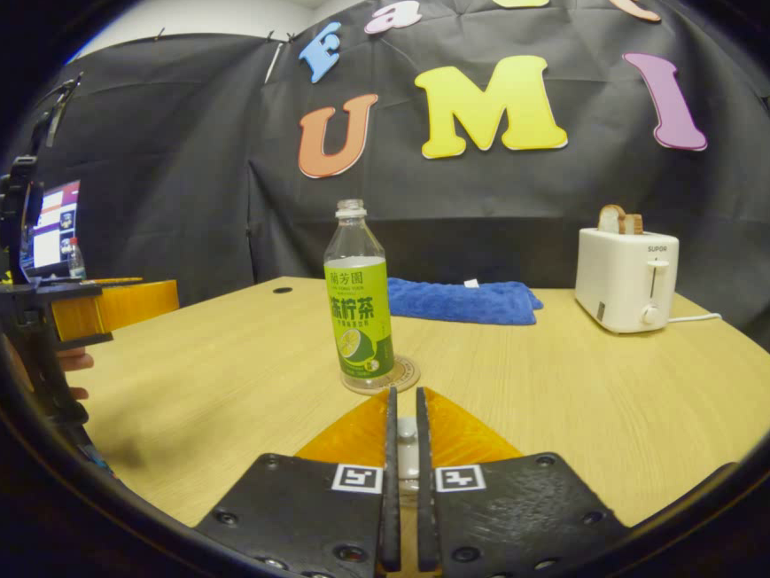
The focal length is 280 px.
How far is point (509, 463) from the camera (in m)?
0.064
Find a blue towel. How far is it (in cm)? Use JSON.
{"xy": [499, 304], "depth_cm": 51.3}
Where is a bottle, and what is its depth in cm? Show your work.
Pixel: (353, 255)
Opposite edges: (329, 301), (387, 292)
Apparent size = sqrt((387 - 329)**2 + (301 - 292)**2) = 59 px
True size ~ 5.8 cm
Distance from the camera = focal length * true size / apparent size = 280 * 5.8 / 59 = 27.5 cm
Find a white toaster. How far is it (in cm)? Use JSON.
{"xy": [625, 261], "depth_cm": 31.2}
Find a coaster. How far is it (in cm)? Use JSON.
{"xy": [408, 377], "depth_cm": 29.2}
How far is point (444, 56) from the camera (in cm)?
59.5
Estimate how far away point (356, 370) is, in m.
0.267
